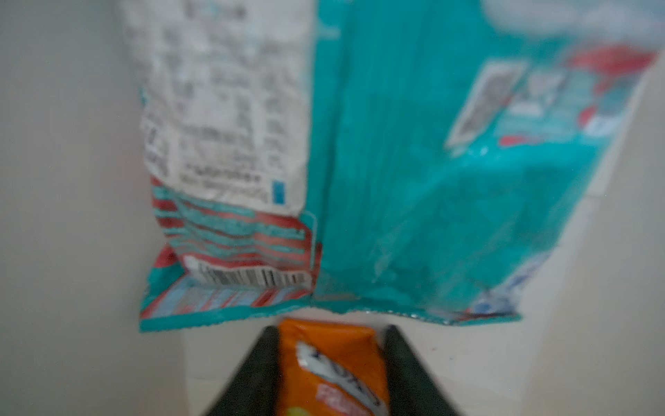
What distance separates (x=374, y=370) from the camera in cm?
8.2

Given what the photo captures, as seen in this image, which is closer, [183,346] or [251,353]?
[251,353]

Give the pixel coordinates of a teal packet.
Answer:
(414, 162)

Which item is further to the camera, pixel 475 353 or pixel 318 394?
pixel 475 353

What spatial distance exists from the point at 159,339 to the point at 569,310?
0.171 m

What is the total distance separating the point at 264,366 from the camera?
0.237 feet

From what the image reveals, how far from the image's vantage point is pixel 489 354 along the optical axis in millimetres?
99

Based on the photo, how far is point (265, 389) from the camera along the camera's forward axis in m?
0.072

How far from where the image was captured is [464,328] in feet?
0.315

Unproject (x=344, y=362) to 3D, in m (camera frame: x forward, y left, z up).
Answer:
(0.083, -0.005, -0.051)

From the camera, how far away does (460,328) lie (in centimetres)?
9.6

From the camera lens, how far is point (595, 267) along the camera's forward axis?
88mm

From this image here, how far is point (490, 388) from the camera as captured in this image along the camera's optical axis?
0.104 meters

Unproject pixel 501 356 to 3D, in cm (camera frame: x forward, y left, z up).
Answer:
(10.0, -7.4, -5.9)

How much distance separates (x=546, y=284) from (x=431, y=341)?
0.049 meters

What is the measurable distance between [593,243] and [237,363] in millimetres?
148

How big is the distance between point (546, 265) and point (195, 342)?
145 millimetres

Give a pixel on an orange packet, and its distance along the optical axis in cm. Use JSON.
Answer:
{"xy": [331, 367], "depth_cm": 7.6}

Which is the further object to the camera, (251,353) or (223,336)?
(223,336)
